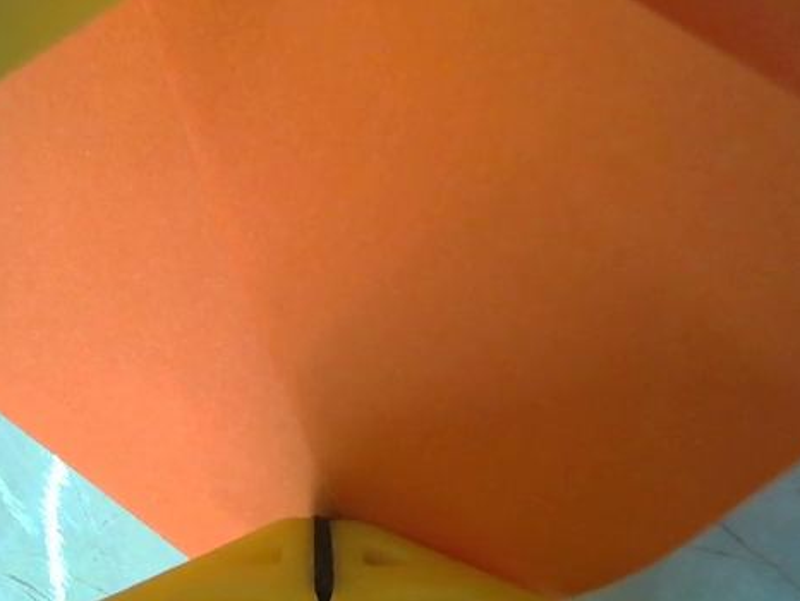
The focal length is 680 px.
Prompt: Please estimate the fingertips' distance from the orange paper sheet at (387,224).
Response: Approx. 50 millimeters.

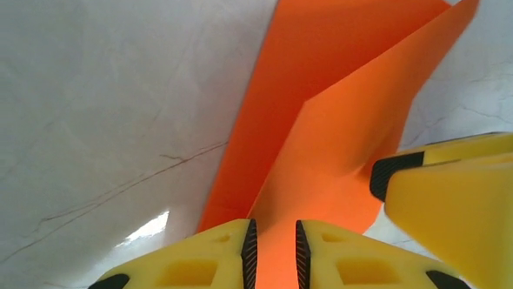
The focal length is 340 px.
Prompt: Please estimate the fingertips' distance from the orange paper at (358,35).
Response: Approx. 83 millimeters.

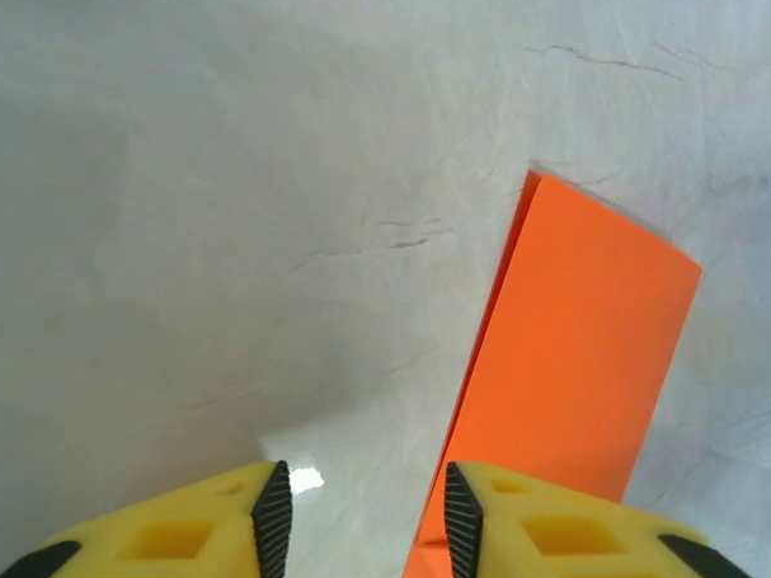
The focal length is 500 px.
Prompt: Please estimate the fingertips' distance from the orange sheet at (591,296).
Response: Approx. 94 millimeters.

